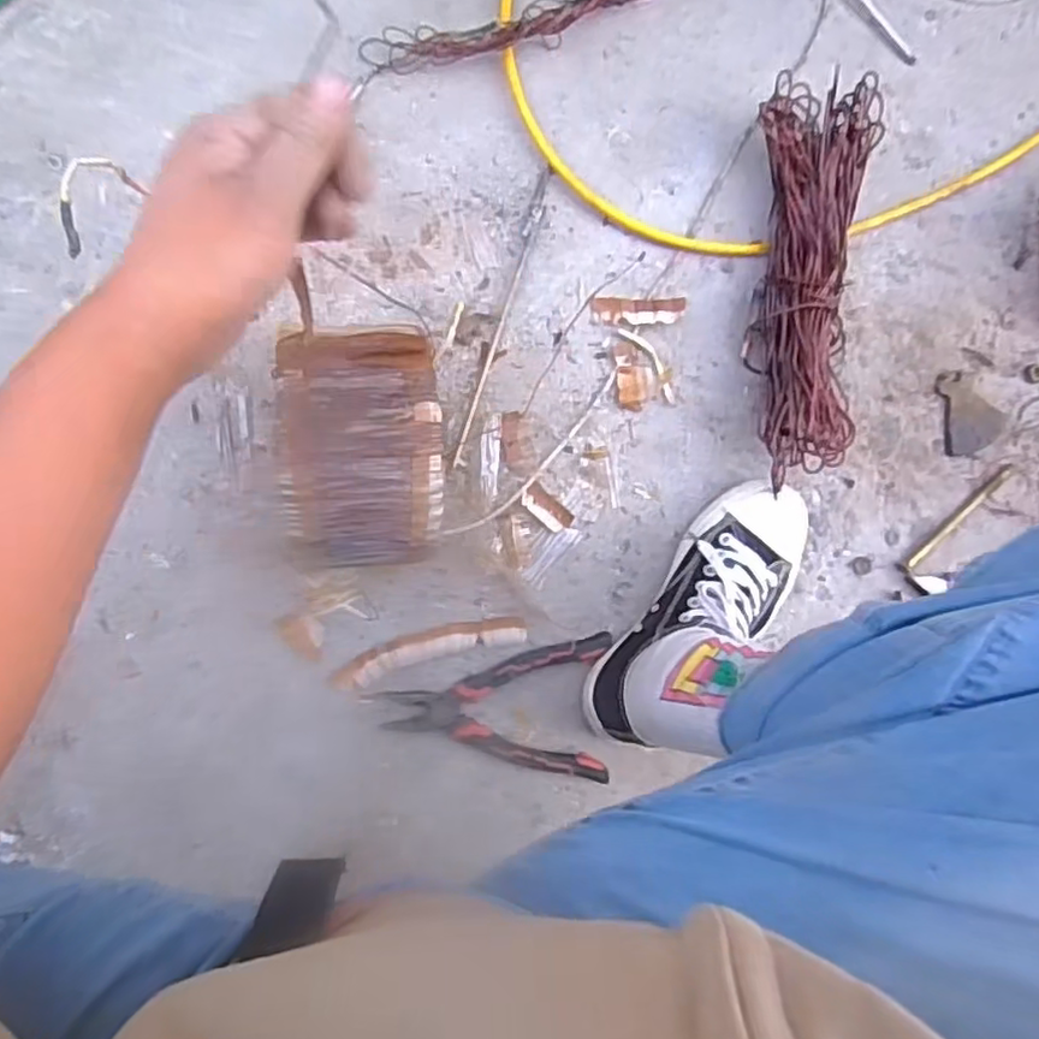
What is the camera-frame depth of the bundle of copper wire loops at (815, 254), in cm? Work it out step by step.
Edges: (786, 70), (781, 488)
Physical span parallel to the image plane ≈ 34.8 cm
Apparent span = sqrt((786 - 781)^2 + (488 - 70)^2) = 418 px
Focal length ≈ 750 px
Distance = focal length * physical span / apparent span = 750 * 34.8 / 418 = 62.4 cm
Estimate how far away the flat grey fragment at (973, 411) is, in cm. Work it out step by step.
Edges: (959, 371), (959, 457)
Physical span parallel to the image plane ≈ 7.8 cm
Apparent span = 457 - 371 = 86 px
Distance = focal length * physical span / apparent span = 750 * 7.8 / 86 = 68.0 cm
